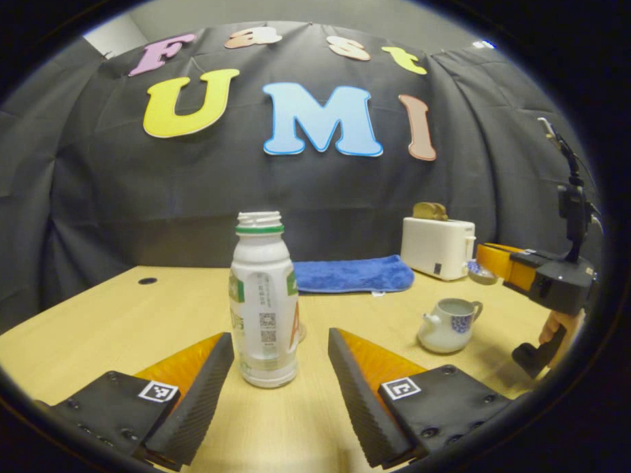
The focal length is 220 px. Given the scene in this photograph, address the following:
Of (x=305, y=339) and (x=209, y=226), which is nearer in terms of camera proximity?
(x=305, y=339)

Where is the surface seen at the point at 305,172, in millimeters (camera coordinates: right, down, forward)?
(-25, -210, 604)

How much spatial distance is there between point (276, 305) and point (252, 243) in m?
0.06

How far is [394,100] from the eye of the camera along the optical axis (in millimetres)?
629

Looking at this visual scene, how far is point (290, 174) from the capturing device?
59.8 centimetres

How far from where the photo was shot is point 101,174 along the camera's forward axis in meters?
0.46

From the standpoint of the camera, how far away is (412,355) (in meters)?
0.24

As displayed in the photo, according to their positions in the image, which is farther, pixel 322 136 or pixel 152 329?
pixel 322 136

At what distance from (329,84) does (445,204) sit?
632 millimetres

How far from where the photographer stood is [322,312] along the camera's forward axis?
37.5cm

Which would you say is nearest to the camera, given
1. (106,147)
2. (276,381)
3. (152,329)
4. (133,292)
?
(276,381)

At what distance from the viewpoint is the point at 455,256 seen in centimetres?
48.0

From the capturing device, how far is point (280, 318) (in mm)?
172

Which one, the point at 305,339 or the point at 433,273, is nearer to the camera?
the point at 305,339

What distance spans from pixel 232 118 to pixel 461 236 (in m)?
0.75

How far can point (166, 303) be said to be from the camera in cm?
35.9

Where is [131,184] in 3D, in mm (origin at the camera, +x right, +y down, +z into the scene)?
(-587, -205, 502)

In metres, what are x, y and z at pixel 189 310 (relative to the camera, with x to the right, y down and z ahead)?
(-0.238, 0.164, 0.347)

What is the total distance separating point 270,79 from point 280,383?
0.87 m

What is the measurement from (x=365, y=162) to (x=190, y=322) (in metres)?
0.66

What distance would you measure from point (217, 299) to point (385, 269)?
0.40 meters

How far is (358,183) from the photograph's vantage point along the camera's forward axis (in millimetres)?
637

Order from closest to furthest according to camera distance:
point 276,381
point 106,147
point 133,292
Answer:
point 276,381, point 133,292, point 106,147
